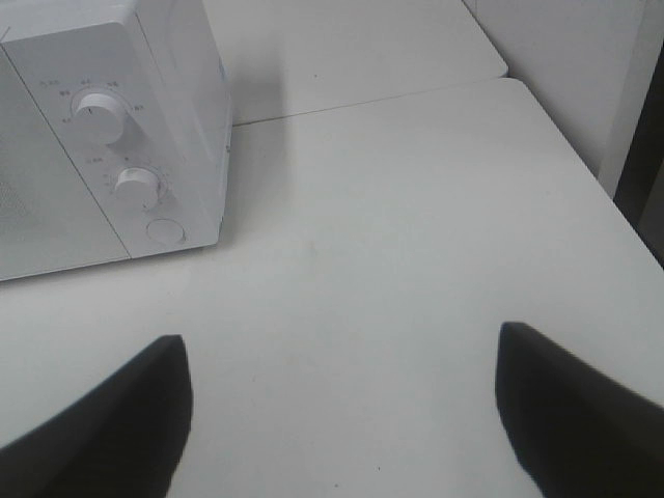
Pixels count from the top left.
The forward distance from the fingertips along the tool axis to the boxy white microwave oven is 32.5 cm.
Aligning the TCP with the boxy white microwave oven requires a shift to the left.
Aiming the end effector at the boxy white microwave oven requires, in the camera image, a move up.
